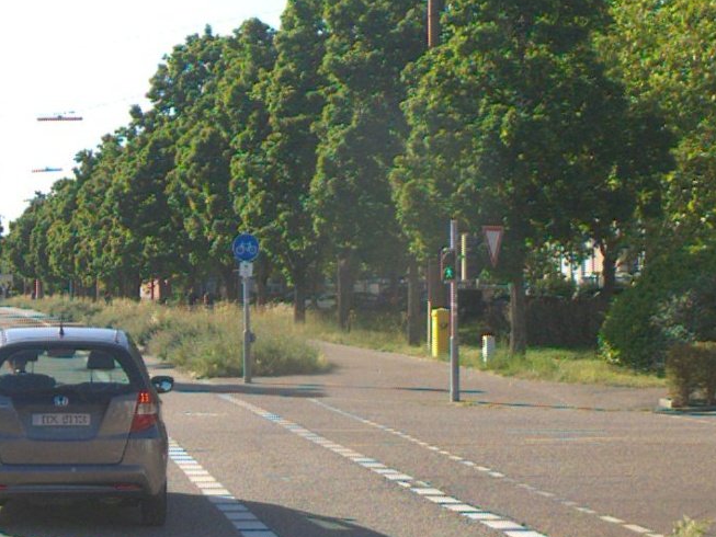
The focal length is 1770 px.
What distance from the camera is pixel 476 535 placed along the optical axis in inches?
545

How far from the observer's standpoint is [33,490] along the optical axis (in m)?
12.9

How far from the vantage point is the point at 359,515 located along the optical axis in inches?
592

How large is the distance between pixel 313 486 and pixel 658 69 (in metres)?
31.3

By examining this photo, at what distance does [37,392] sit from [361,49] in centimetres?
4201

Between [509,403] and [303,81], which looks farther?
[303,81]

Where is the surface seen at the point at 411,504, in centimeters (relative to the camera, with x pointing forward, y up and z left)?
(1608, -203, -48)

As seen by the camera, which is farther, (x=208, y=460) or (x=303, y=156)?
(x=303, y=156)

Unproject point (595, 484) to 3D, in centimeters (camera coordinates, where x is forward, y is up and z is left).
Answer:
(1807, -206, -234)

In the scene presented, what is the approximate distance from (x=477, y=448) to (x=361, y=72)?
1268 inches

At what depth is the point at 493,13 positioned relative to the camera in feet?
147

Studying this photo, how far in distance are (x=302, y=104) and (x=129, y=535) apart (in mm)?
52330

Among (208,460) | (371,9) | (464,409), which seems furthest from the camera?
(371,9)

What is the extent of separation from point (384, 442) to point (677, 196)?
25888 millimetres

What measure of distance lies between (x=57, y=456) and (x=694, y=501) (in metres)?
6.45

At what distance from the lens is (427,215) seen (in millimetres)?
43185

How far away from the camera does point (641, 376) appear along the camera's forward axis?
38344mm

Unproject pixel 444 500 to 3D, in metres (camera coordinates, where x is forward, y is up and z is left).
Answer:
(16.59, -2.04, -0.79)

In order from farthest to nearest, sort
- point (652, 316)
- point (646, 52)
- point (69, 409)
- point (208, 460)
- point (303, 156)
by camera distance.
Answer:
point (303, 156) > point (646, 52) > point (652, 316) > point (208, 460) > point (69, 409)

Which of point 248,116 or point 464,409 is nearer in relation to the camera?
point 464,409

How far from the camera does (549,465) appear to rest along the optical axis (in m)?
20.3

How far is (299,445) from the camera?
23.0 m

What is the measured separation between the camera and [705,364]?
1288 inches
